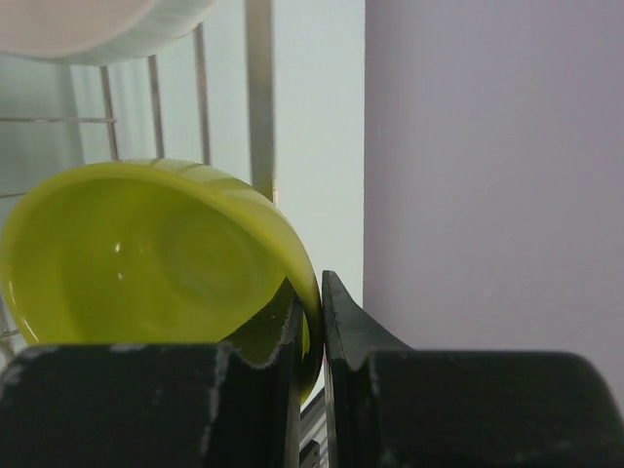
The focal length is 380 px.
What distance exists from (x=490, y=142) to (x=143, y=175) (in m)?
0.455

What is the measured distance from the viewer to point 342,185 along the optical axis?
46.1cm

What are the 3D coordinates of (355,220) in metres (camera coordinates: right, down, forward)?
(0.051, -0.021, 0.503)

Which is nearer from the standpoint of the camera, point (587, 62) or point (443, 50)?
point (587, 62)

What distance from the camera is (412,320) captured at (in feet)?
1.955

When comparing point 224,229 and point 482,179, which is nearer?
point 224,229

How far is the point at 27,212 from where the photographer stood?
0.116 meters

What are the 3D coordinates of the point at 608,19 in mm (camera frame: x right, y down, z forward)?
(293, -219, 380)

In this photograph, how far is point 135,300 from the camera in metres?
0.163

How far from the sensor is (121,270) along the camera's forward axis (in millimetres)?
159

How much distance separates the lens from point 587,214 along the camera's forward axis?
43.6 cm

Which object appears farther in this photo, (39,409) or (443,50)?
(443,50)

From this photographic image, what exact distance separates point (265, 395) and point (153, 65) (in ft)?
0.781

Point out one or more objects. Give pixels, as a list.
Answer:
- white bowl [98,23]

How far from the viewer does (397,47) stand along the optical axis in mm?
488

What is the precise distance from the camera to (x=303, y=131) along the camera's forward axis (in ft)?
1.233

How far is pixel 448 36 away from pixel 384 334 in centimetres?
47.6

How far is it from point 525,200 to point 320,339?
43.7 centimetres
